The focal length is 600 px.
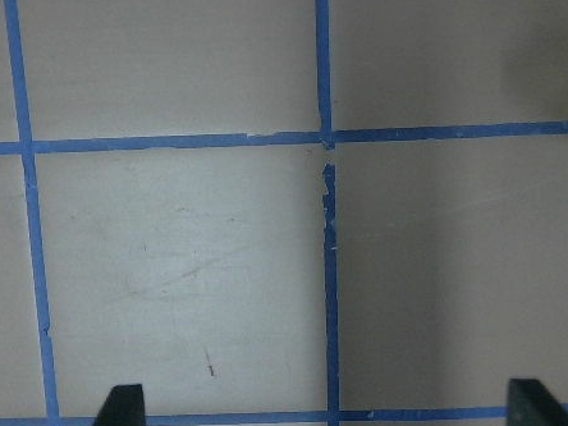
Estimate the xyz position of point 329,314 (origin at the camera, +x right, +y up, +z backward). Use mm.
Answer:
(38, -85, -510)

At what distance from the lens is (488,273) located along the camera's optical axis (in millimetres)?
500

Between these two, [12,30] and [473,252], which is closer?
[12,30]

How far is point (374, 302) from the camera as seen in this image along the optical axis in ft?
1.66

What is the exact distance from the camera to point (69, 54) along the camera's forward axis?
0.46 meters

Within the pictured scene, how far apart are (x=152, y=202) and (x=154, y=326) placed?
0.354 feet

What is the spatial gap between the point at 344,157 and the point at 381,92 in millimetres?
59

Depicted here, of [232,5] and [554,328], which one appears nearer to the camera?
[232,5]

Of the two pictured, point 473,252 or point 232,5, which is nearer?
point 232,5

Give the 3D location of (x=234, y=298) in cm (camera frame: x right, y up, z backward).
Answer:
(-4.1, -7.2, -50.7)

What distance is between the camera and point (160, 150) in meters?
0.48

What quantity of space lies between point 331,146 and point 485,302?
0.18 m

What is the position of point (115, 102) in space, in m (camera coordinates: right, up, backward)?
(-0.132, 0.087, -0.467)

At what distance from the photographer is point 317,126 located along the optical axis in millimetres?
470

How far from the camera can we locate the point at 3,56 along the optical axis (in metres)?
0.46

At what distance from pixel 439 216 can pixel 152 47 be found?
10.40 inches

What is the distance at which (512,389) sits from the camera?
14.3cm

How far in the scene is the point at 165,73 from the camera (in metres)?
0.46

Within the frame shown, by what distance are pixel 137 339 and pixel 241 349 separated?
0.291 ft

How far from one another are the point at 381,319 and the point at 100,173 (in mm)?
262

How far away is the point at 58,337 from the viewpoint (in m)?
0.52
